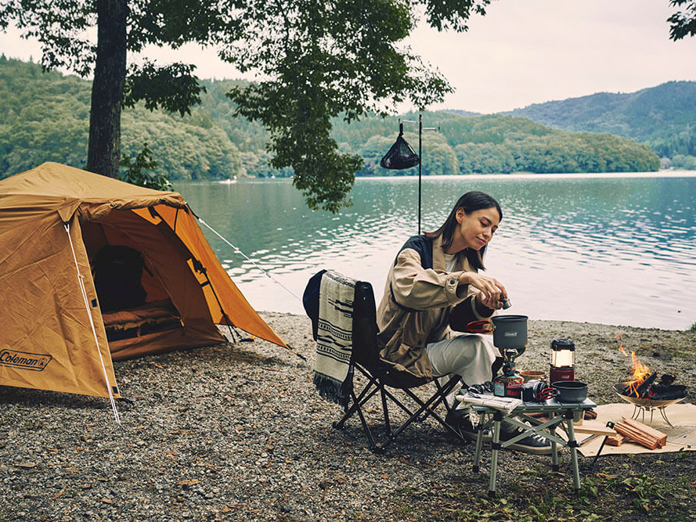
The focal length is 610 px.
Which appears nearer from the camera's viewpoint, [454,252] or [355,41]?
[454,252]

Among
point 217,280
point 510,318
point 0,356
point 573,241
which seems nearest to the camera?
point 510,318

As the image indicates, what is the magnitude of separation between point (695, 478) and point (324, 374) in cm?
204

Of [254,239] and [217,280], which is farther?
[254,239]

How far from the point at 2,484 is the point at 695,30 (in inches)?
323

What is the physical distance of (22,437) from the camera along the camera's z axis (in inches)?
146

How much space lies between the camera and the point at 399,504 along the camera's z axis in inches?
116

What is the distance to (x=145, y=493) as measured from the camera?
3.05 m

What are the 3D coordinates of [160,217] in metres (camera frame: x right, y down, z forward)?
(-1.76, -0.41, 5.81)

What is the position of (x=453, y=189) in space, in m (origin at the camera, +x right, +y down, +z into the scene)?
(11.26, -7.67, 65.36)

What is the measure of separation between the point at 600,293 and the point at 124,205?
42.6 ft

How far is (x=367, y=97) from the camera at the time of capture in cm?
899

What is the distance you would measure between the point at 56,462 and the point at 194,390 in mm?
1432

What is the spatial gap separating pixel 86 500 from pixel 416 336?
1.88 m

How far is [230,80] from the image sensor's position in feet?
261

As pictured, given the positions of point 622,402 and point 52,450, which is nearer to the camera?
point 52,450

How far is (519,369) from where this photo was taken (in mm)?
5676

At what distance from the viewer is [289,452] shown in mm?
3596

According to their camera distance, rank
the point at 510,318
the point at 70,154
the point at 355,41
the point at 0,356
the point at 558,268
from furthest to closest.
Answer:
1. the point at 70,154
2. the point at 558,268
3. the point at 355,41
4. the point at 0,356
5. the point at 510,318

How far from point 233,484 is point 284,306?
10.2m

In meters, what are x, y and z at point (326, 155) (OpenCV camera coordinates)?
(-0.30, -1.52, 8.85)

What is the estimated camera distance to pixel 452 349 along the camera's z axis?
3348 millimetres

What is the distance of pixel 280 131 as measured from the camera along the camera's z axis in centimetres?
892
